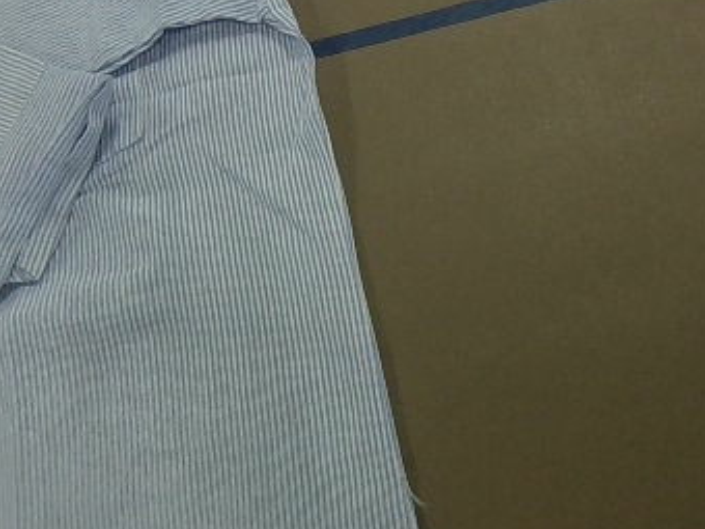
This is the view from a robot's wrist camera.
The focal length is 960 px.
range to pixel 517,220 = 39.5 cm
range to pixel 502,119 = 41.2 cm
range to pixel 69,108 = 44.4 cm
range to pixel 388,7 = 44.3 cm
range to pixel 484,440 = 36.7 cm
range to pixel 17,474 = 39.6 cm
